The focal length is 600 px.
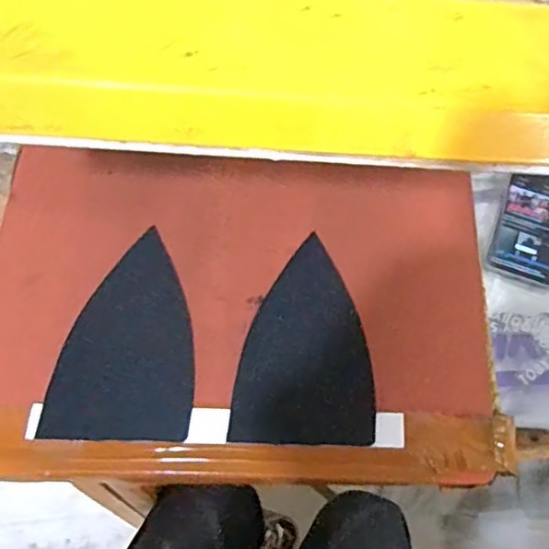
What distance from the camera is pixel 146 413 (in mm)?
426

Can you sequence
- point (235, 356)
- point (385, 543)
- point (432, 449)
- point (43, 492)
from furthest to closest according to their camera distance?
point (43, 492)
point (385, 543)
point (235, 356)
point (432, 449)

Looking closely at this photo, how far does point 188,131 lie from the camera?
0.22m

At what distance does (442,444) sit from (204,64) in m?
0.29

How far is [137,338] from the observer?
0.46m

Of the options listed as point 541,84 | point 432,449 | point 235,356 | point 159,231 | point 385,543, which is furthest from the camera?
point 385,543

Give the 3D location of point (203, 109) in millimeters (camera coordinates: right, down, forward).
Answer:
(-23, -55, 220)

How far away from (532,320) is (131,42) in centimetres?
50.2

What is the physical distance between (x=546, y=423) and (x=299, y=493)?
0.76 metres

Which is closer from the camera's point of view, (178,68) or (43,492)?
(178,68)

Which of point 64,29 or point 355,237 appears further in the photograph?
point 355,237

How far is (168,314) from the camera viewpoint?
1.515ft

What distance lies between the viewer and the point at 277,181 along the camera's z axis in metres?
0.52

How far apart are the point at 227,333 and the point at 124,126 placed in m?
0.25

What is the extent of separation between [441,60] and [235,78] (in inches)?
2.84

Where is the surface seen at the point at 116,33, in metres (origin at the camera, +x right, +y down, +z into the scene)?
(-0.051, -0.078, 0.222)

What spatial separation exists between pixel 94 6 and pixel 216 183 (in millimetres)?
301

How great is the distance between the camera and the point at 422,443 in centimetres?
39.9

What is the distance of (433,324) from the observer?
0.45m

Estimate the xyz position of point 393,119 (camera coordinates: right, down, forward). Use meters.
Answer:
(0.043, -0.053, 0.217)

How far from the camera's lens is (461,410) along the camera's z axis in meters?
0.41

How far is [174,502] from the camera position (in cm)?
71.0

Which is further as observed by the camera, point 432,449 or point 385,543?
point 385,543
